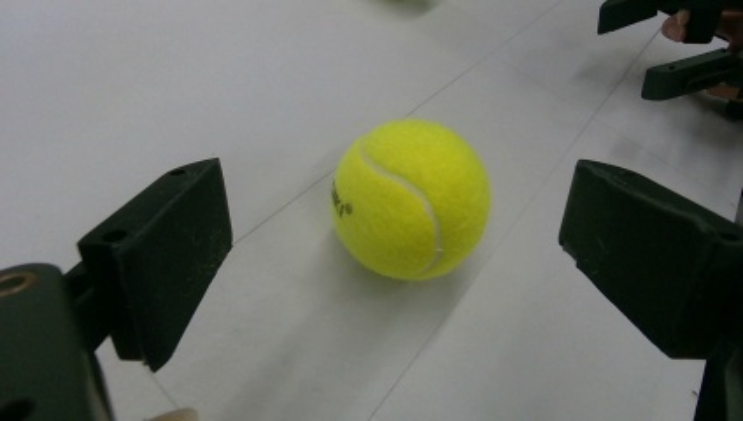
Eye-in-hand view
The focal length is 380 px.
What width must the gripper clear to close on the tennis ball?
0.061 m

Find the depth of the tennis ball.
0.133 m

